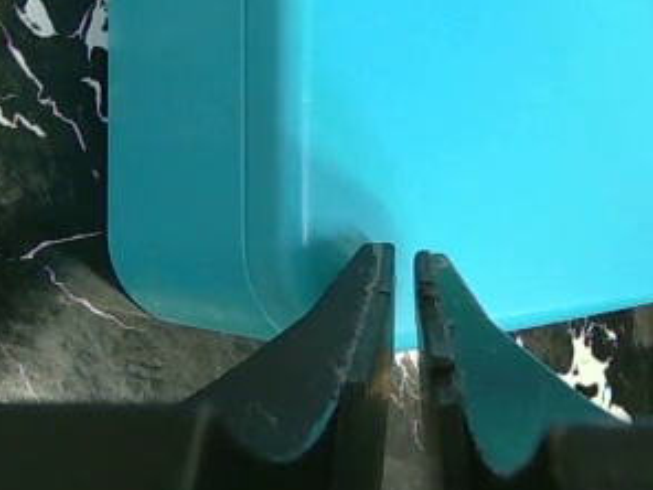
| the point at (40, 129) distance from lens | 18.2cm. |
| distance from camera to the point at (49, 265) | 18.6cm. |
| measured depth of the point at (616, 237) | 20.4cm. |
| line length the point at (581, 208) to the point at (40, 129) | 11.9cm. |
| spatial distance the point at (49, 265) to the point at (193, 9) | 6.4cm. |
